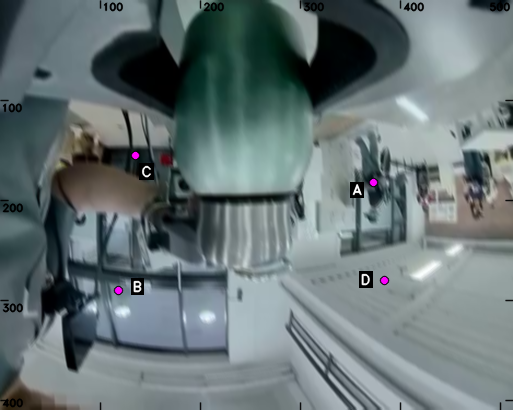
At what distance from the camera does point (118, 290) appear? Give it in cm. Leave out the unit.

258

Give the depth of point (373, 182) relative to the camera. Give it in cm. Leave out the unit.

256

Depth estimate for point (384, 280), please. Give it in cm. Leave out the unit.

289

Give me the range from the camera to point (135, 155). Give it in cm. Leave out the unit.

280

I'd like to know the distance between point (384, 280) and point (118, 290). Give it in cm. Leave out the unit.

550

